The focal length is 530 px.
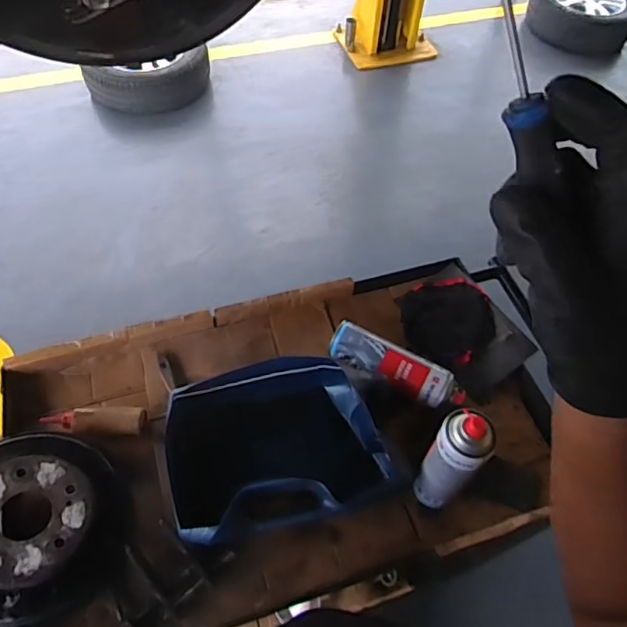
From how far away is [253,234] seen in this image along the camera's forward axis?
2.30 meters

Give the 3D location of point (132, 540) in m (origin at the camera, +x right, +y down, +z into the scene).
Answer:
(-0.255, 0.319, 0.750)

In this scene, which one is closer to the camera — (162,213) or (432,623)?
(432,623)

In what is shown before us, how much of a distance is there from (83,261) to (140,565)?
1.69 metres

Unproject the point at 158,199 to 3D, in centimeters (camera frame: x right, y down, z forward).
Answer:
(-73.5, -53.9, 252.2)

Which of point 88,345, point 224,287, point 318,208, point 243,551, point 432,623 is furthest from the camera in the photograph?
point 318,208

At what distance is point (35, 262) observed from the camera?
212.2 cm

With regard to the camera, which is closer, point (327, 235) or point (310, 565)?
point (310, 565)

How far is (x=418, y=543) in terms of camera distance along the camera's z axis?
0.77 m

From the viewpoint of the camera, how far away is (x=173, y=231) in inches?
92.26

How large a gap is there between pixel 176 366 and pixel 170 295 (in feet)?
3.79

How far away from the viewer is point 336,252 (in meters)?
2.05

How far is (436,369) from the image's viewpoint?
853 mm

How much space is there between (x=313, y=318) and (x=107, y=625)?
551mm

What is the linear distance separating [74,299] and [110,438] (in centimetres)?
133.4

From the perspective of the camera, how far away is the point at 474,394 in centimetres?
90.0

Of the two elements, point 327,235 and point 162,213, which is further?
point 162,213

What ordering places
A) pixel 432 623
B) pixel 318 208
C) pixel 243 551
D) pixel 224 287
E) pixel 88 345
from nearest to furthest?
pixel 243 551
pixel 88 345
pixel 432 623
pixel 224 287
pixel 318 208

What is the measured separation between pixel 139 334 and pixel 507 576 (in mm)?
1166

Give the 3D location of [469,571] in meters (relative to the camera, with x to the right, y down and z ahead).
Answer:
(0.428, 0.707, 1.461)

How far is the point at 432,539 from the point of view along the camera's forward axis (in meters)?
0.77

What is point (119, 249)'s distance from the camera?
87.46 inches

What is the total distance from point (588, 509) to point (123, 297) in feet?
6.10
